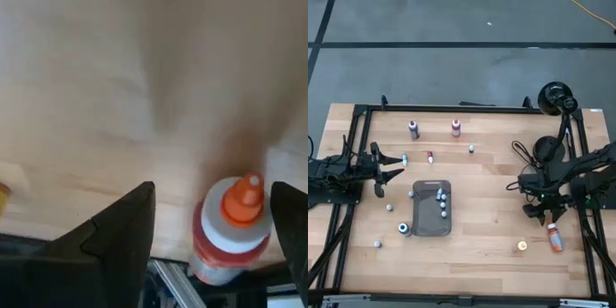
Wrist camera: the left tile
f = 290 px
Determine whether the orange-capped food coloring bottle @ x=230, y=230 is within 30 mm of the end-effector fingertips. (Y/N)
Y.
